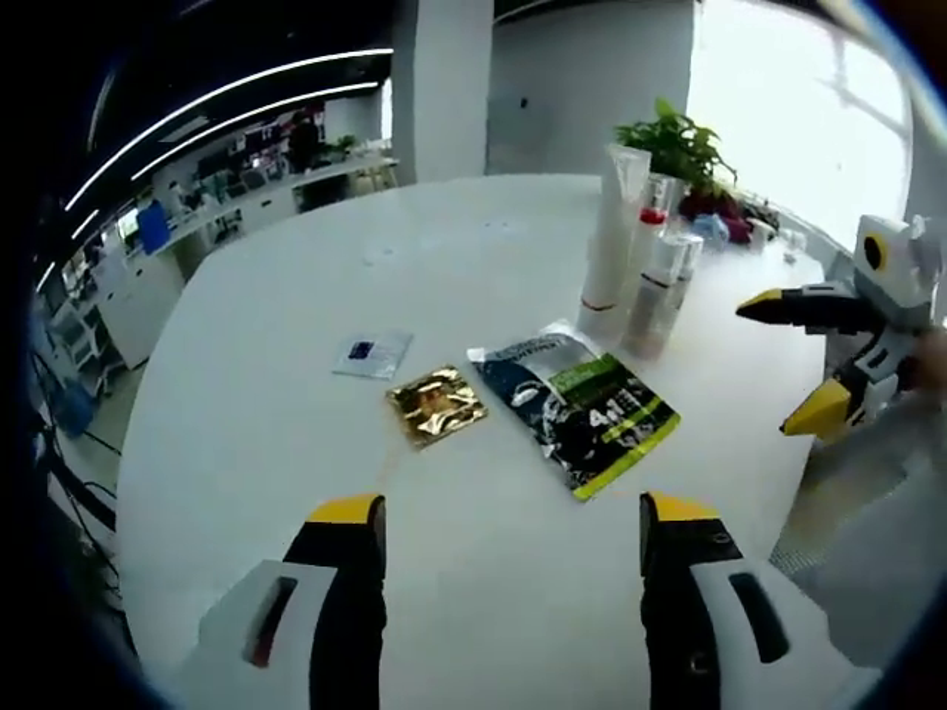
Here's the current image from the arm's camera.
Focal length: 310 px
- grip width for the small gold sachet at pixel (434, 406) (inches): 2.4
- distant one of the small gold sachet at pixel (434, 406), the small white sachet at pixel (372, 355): small white sachet
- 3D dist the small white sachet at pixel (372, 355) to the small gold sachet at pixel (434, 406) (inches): 3.6
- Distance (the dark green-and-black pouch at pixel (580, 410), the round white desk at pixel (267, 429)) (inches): 10.4
